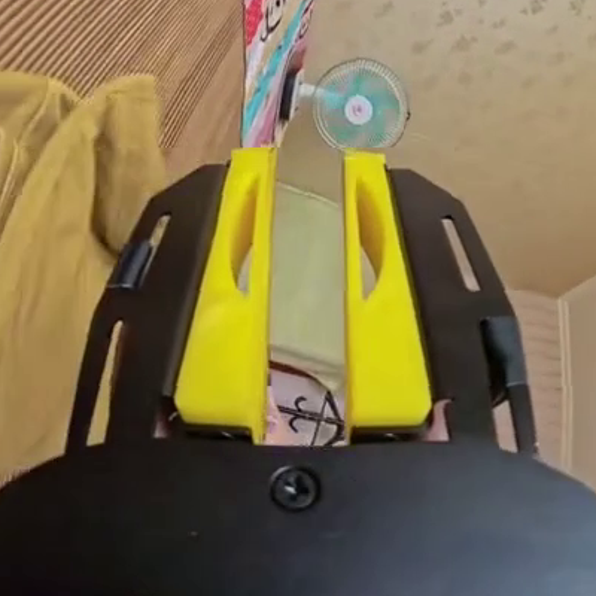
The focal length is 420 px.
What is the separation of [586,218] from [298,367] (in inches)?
83.05

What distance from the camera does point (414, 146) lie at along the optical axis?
2052 millimetres

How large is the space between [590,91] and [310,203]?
1.81 metres

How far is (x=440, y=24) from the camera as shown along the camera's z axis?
1.31m

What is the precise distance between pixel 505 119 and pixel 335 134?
2.823ft

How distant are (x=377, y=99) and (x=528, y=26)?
2.214 feet

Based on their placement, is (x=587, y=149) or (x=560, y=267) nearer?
(x=587, y=149)

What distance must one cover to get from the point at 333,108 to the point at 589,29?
1.10m

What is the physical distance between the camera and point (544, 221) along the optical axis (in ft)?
8.05

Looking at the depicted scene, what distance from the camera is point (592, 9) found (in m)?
1.05

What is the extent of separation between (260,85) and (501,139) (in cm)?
140.1

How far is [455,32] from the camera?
132.1 cm

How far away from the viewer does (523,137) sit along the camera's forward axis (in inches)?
70.74

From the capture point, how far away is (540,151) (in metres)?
1.86

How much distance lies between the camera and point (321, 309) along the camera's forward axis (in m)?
2.70

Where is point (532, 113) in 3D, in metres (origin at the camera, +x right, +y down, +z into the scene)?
(1.106, -0.791, 1.629)

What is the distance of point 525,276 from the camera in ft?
10.66

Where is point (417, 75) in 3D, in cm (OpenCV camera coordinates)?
(52.7, -93.6, 158.1)

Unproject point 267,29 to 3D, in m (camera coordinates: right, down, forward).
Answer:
(-0.082, -0.646, 0.877)
